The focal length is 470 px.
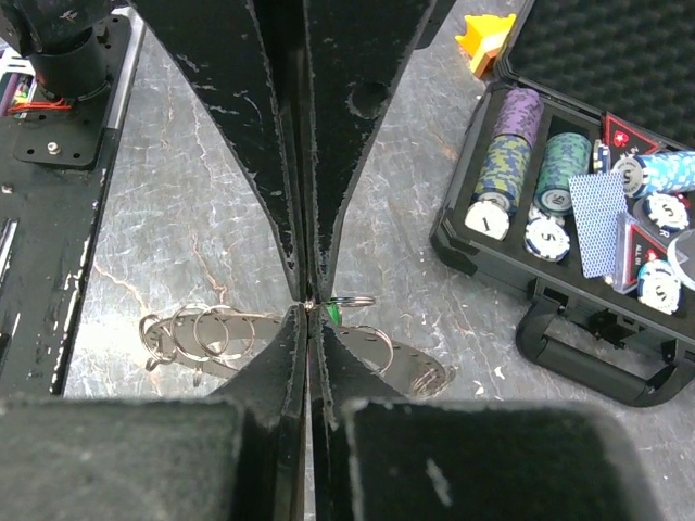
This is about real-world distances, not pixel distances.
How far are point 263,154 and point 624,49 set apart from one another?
531 mm

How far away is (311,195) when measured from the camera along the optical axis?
11.6cm

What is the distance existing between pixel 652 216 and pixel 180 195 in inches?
16.62

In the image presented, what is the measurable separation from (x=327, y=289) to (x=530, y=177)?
0.341 meters

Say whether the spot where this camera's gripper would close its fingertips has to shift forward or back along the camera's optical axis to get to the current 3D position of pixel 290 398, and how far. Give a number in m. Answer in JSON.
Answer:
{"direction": "back", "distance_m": 0.071}

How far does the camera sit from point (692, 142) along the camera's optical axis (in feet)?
1.651

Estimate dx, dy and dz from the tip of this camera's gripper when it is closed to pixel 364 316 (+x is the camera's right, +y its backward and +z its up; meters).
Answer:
(0.026, -0.259, -0.031)

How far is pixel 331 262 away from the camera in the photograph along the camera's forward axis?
5.38 inches

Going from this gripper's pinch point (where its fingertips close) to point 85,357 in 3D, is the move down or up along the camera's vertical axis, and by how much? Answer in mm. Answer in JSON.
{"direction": "down", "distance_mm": 58}

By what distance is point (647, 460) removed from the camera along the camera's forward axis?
40.4cm

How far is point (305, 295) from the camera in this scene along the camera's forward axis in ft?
0.482

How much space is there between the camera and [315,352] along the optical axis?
0.103 meters

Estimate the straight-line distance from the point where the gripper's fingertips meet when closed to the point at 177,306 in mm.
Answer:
264

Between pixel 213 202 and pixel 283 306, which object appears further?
pixel 213 202

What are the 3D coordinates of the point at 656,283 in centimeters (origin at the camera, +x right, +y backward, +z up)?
(25.8, -41.1, -2.0)

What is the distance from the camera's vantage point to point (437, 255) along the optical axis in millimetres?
447

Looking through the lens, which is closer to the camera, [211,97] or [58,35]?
[211,97]

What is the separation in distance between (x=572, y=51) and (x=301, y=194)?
1.633 ft

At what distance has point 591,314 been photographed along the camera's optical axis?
1.322 ft

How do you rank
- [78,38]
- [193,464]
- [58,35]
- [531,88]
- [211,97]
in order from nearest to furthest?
[193,464]
[211,97]
[58,35]
[78,38]
[531,88]

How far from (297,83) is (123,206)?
0.366 metres

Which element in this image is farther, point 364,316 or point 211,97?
point 364,316

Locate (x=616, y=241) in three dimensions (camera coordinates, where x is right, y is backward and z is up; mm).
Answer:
(231, -422, 16)

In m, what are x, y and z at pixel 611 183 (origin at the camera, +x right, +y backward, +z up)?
(0.231, -0.427, 0.067)

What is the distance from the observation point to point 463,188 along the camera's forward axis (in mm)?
417

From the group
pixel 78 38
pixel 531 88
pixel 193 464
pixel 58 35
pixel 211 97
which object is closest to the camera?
pixel 193 464

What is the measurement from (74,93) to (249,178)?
1.345 feet
